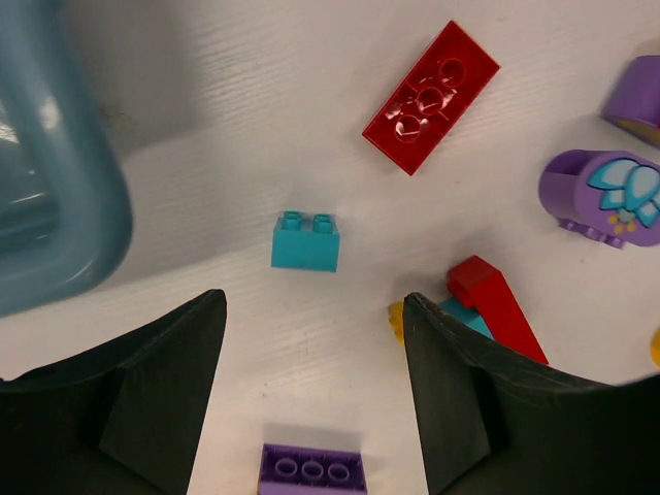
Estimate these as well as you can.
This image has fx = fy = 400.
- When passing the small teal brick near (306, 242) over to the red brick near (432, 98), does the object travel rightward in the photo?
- yes
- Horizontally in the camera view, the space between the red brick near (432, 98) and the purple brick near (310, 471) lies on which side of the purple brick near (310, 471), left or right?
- right
